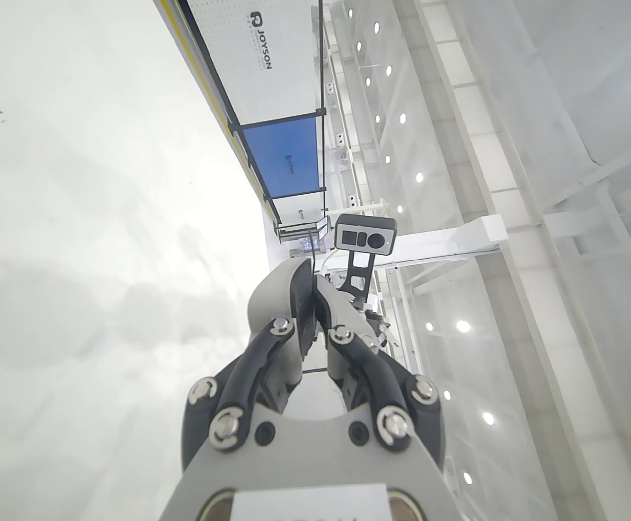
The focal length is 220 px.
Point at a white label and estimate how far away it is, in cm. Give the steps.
Position in the image: (349, 502)
Edge pixels: (233, 502), (388, 502)
Size in pixels = 388 - 233 = 155 px
True size ≈ 3.3 cm
Depth = focal length * true size / size in pixels = 220 * 3.3 / 155 = 4.7 cm
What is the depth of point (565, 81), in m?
2.373
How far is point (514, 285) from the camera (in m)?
2.651
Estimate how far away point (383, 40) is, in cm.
448.7
